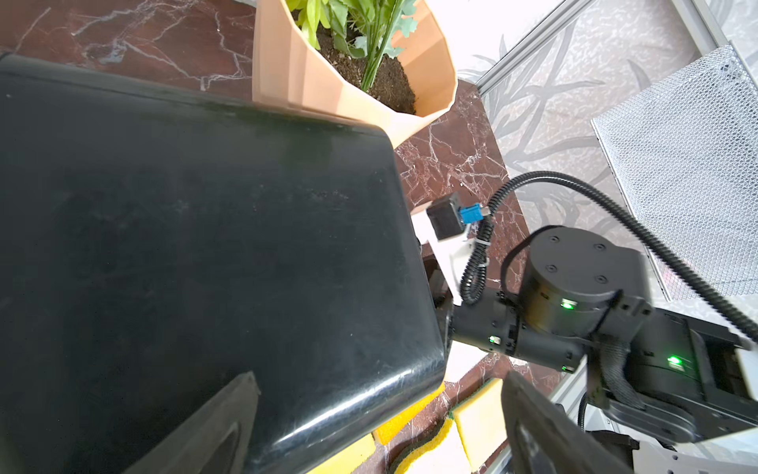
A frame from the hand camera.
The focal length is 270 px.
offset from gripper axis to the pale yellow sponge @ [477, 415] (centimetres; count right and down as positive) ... (+14.7, +30.5)
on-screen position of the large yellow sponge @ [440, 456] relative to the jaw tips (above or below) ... below
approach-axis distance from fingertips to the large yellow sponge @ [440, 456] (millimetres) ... 118
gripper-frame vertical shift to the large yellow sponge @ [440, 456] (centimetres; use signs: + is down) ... +29.5
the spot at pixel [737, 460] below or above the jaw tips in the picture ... below
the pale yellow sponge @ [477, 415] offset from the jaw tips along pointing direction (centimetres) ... 17.2
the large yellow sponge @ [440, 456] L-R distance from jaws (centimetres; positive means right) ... +8.0
